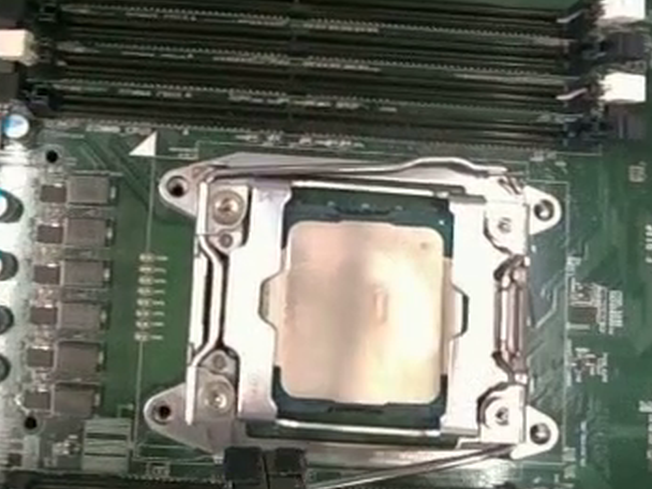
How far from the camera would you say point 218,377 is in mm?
180

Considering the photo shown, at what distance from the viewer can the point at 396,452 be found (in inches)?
7.50

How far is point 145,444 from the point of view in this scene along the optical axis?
7.13 inches

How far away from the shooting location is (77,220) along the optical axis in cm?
17.3

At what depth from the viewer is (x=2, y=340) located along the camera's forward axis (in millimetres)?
176

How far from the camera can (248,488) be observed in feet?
0.454

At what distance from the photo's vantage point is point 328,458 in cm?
18.7

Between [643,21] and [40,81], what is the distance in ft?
0.522

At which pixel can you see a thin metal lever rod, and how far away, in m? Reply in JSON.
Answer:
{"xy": [426, 467], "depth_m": 0.191}

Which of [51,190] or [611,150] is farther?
[611,150]

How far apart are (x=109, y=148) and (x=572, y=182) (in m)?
0.120

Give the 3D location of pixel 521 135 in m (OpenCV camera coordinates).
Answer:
(0.050, -0.028, 0.199)

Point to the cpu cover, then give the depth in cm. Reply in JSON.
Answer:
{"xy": [235, 300], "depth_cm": 18.1}

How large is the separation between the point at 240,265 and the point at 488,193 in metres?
0.066

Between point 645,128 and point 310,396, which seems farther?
point 645,128

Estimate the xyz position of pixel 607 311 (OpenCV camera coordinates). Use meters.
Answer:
(0.071, 0.017, 0.203)

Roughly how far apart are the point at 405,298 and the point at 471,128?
0.158 feet

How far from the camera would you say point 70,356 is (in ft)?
0.566

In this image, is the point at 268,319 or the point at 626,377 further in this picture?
the point at 626,377
